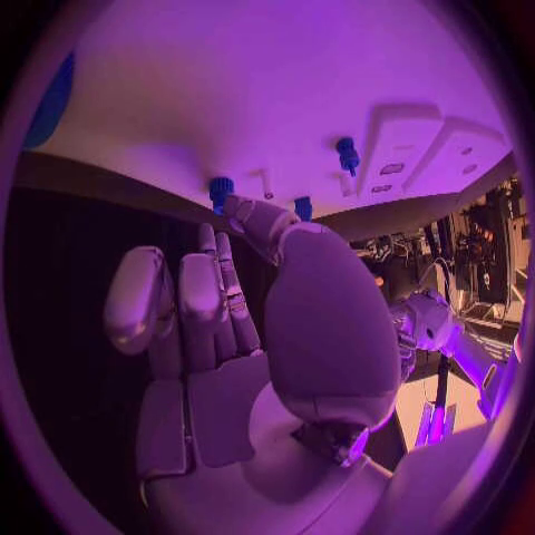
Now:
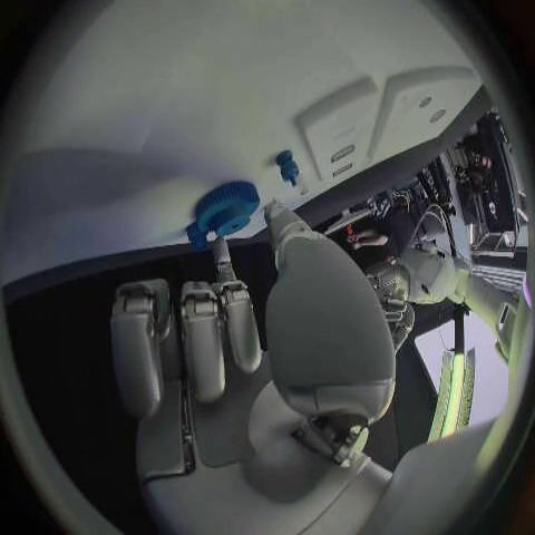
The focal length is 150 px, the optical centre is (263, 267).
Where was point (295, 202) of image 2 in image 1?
[324, 208]
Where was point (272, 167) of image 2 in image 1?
[330, 151]
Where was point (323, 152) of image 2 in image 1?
[380, 157]
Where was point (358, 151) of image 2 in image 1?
[402, 174]
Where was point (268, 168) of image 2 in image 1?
[325, 151]
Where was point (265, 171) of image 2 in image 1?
[322, 153]
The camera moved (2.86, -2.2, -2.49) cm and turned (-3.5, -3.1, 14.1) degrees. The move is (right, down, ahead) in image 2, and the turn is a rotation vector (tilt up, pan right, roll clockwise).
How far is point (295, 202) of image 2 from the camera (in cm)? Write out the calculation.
Same point in image 1: (324, 208)
Lens distortion: too large to triangulate
Depth ~ 21.5 cm
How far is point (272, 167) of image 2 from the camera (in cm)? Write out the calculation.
Same point in image 1: (330, 151)
Lens distortion: too large to triangulate
Depth ~ 11.3 cm
